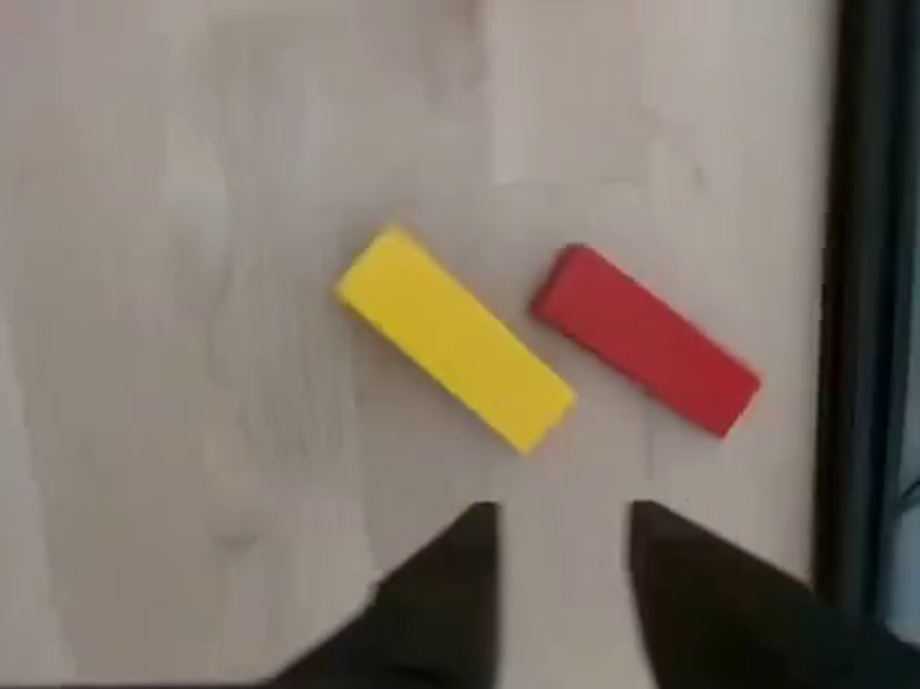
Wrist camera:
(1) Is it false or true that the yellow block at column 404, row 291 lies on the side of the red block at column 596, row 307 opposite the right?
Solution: true
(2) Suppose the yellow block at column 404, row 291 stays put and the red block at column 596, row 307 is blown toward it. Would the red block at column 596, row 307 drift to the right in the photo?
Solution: no
